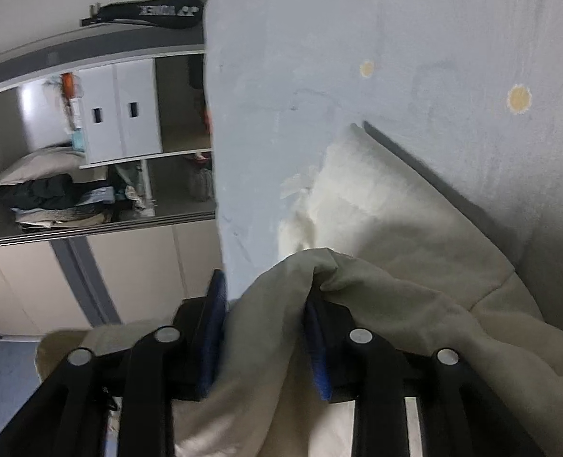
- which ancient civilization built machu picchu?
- the inca
- What is the distance between the camera and the bed at pixel (431, 15) (cm)? No need to be exact. Spell it out.
- ten centimetres
- For the log: distance between pixel (111, 280) and the bed at pixel (431, 15) (cm)? No need to be exact. Spell it out.
- one hundred eighty-two centimetres
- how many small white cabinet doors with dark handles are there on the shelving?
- there are two of them.
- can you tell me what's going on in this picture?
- a black two-fingered gripper is at a bunched-up cream cloth on a pale grey-blue surface, with shelves and cabinets off to the left.
- How far away from the viewer does the black racket bag at pixel (150, 10) sit (cm)? No need to be exact. Spell it out.
- one hundred twenty centimetres
